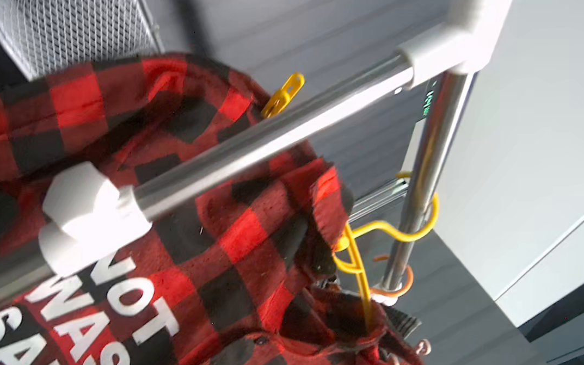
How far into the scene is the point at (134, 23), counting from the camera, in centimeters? ~30 cm
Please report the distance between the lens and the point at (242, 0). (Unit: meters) ~0.46 m
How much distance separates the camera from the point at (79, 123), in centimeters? ~29 cm
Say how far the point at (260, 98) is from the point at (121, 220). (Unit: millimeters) ~191 mm
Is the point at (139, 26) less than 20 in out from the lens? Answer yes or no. Yes
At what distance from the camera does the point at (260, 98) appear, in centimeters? ~33 cm
